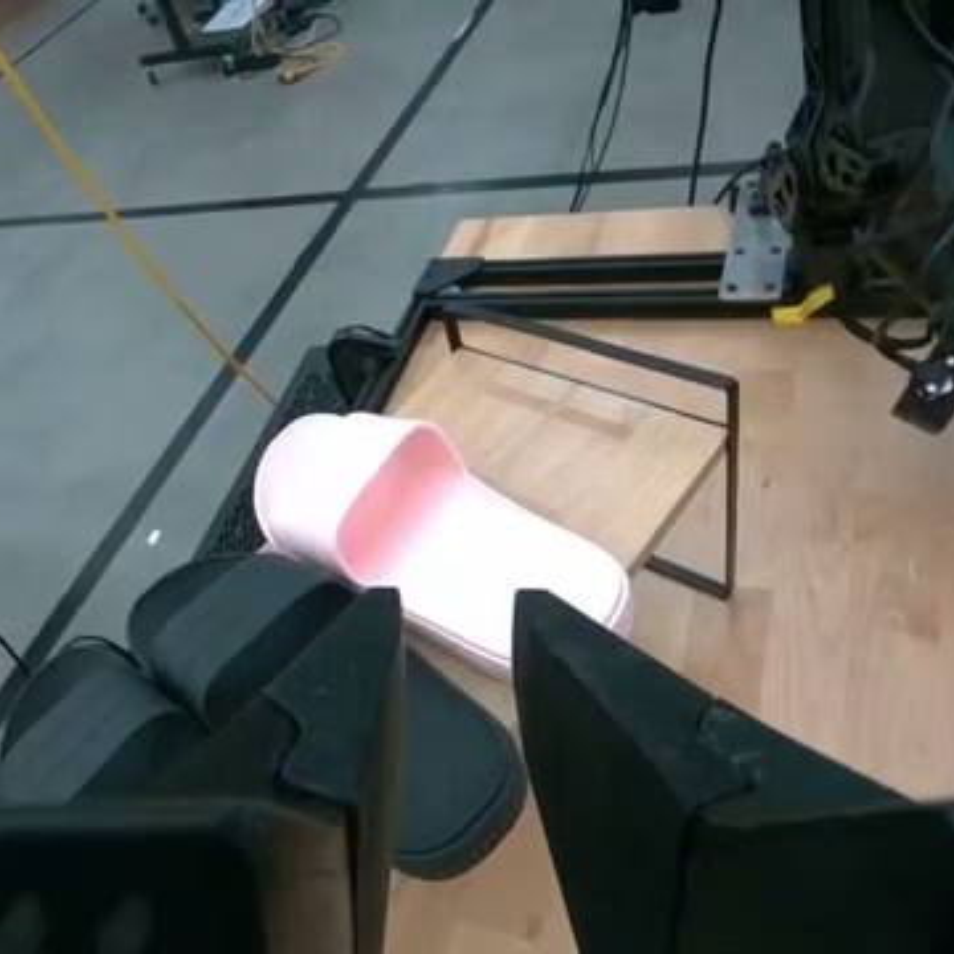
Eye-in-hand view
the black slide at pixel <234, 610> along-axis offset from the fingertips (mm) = 280
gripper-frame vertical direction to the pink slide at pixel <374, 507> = down
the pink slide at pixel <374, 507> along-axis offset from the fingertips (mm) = 327
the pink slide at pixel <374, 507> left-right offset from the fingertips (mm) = left by 17
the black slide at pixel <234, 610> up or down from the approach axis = down
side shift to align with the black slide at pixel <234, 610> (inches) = left by 3
